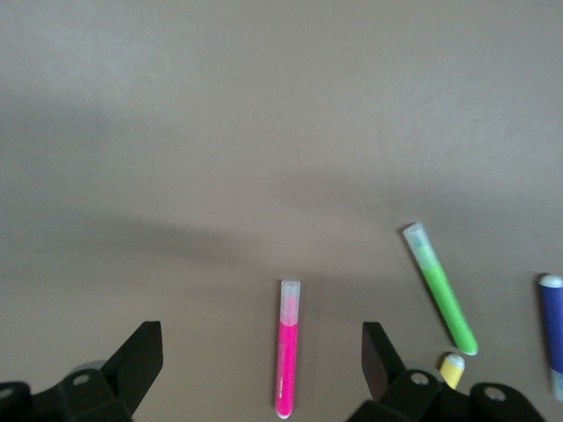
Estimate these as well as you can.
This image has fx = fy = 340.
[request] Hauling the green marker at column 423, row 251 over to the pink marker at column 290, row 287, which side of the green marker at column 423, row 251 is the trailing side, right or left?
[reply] right
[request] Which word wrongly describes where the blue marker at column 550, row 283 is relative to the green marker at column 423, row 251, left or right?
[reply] left
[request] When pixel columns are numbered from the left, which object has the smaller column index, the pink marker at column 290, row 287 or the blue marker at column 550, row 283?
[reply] the pink marker
